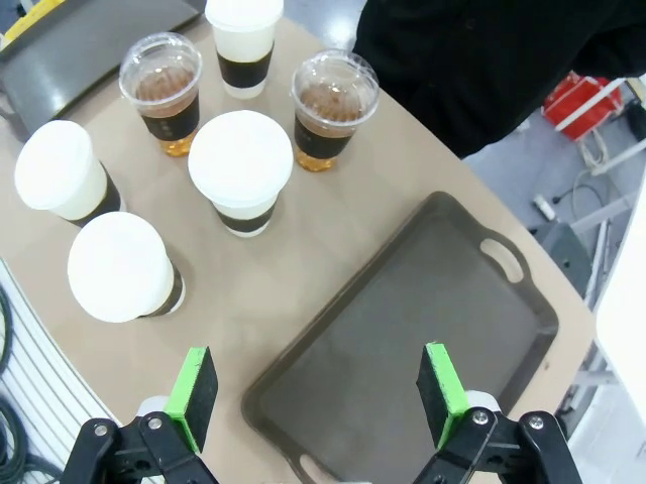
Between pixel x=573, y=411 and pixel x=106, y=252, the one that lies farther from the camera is pixel x=573, y=411.
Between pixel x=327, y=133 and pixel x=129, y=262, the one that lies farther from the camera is pixel x=327, y=133.
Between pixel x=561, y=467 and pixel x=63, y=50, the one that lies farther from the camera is pixel x=63, y=50.
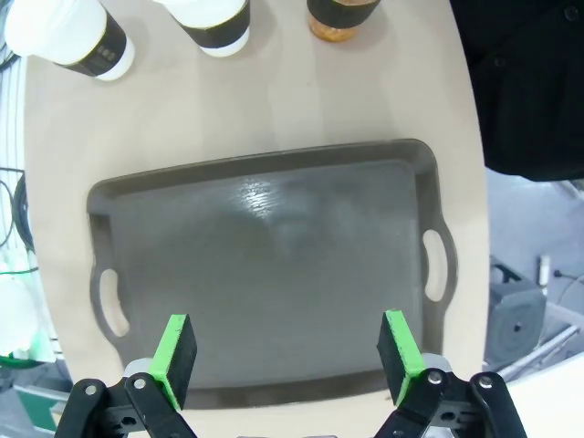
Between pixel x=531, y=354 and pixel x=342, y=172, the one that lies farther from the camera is pixel x=531, y=354.
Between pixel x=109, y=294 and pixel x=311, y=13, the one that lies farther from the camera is pixel x=109, y=294.
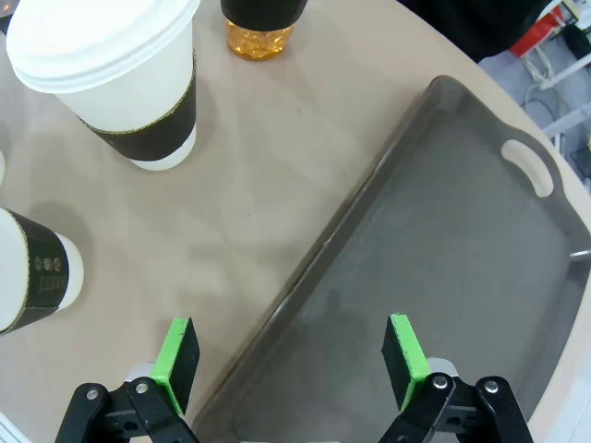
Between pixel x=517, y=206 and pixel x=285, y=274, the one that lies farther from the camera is pixel x=517, y=206.
